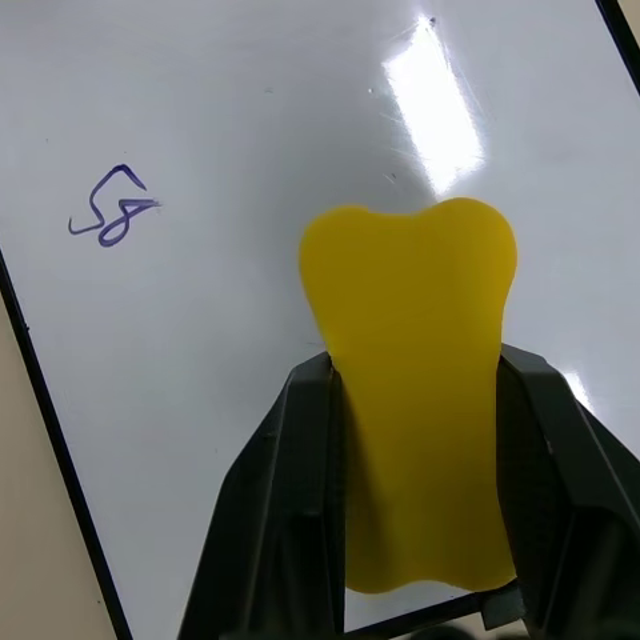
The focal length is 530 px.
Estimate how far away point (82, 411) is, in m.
0.157
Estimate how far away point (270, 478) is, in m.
0.066
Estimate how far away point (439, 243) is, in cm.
8.7
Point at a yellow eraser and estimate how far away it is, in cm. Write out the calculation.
Location: (404, 290)
Edge pixels: (406, 215), (415, 579)
Span in the image = sqrt((415 - 406)^2 + (579 - 215)^2) = 364 px
True span: about 5.9 cm
Depth = focal length * true span / span in the image = 530 * 5.9 / 364 = 8.6 cm
